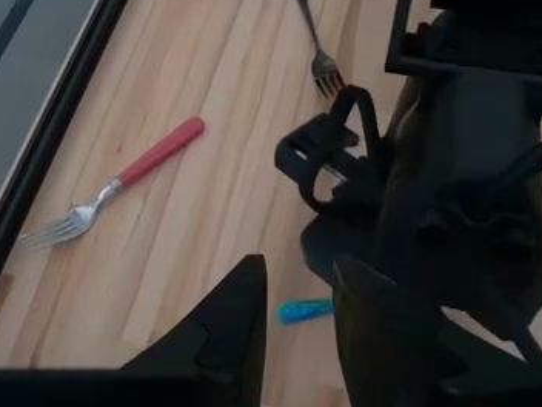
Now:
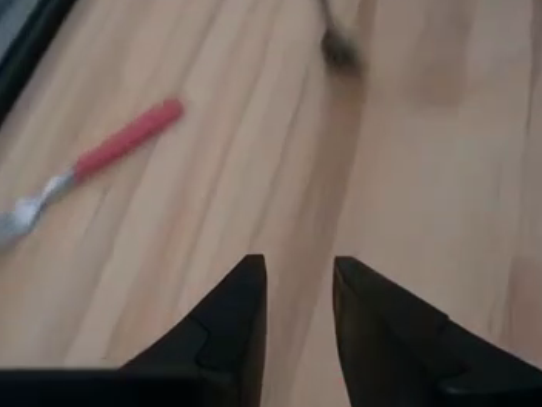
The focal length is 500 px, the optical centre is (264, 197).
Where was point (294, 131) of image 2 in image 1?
hidden
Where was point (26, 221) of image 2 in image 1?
[86, 224]
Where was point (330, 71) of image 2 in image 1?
[319, 93]
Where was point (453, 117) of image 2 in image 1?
hidden
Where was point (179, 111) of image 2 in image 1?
[200, 129]
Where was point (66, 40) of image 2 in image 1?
[104, 72]
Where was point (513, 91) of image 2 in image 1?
hidden
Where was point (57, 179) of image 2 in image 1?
[108, 187]
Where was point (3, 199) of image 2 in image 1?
[66, 206]
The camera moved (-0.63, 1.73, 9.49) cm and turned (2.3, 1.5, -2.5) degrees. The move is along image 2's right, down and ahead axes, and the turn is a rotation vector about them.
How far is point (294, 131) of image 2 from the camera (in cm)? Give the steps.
Match in image 1: hidden, so can't triangulate
Depth: about 36.5 cm
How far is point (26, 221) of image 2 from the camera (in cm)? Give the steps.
Match in image 1: (86, 224)
Lens distortion: small
With the camera's turn undone = (86, 224) rotated by (-2.3, -1.5, 2.5) degrees = (69, 236)
Shift in x = 69 - 26 = 43 px
Pixels from centre = 69 - 264 = -195 px
Depth = (focal length * move right - pixels from centre * move ahead) / shift = (500 * (-0.63) - (-195) * 9.49) / 43 = (-315 - (-1850.55)) / 43 = 1535.55 / 43 = 35.7 cm
